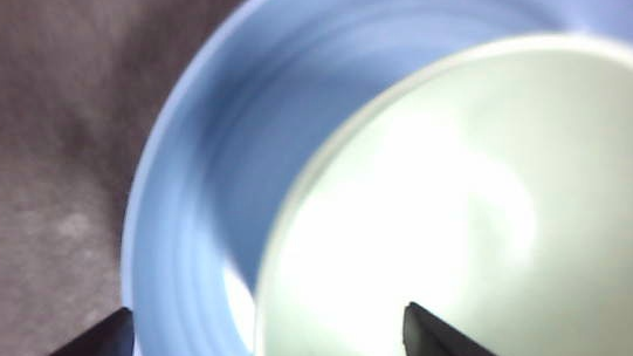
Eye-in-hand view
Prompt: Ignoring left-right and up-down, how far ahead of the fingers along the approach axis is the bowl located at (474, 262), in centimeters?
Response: ~6.7 centimeters

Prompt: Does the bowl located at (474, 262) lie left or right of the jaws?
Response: Right

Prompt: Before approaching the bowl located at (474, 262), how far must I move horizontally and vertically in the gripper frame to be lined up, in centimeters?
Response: Right by 7.3 centimeters, then down by 2.0 centimeters

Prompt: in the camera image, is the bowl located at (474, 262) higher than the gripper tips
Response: Yes

